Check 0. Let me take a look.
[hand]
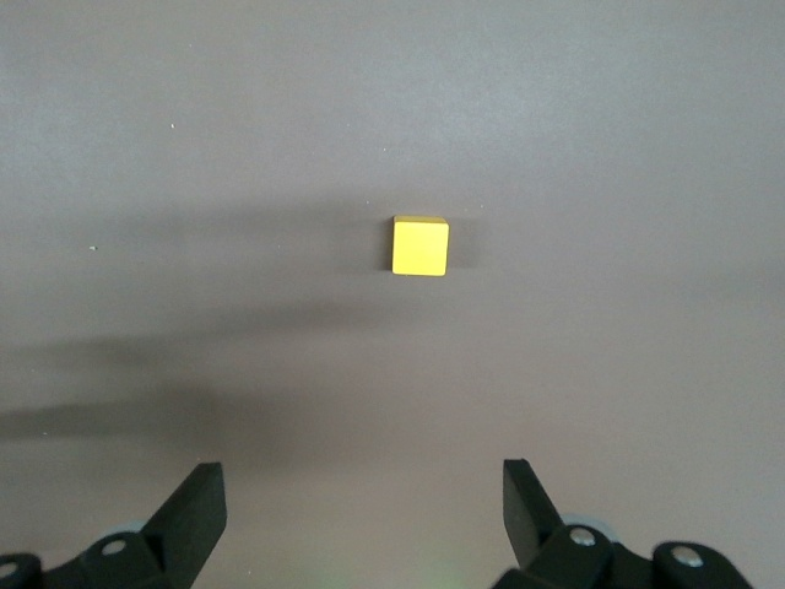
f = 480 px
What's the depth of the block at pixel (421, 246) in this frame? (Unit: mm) 450 millimeters
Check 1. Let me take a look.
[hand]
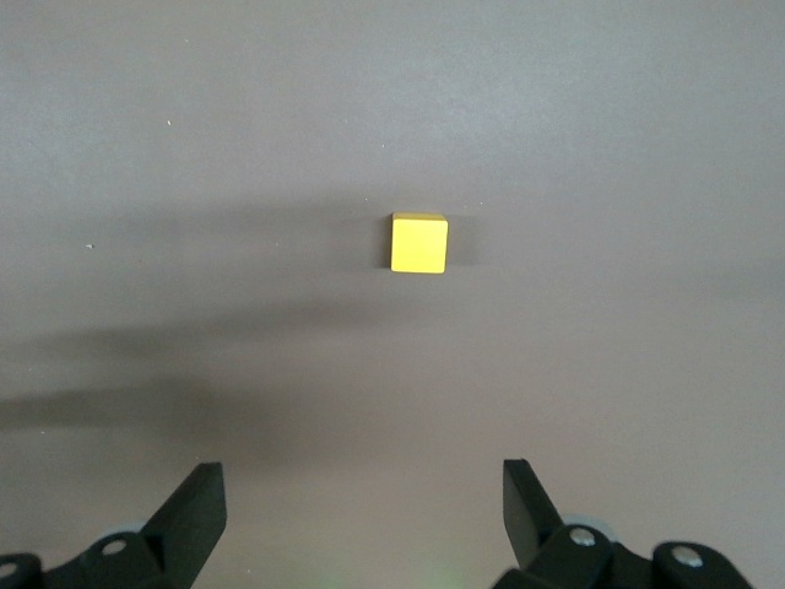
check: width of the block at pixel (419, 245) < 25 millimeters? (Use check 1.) no
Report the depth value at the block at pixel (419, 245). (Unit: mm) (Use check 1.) 447 millimeters
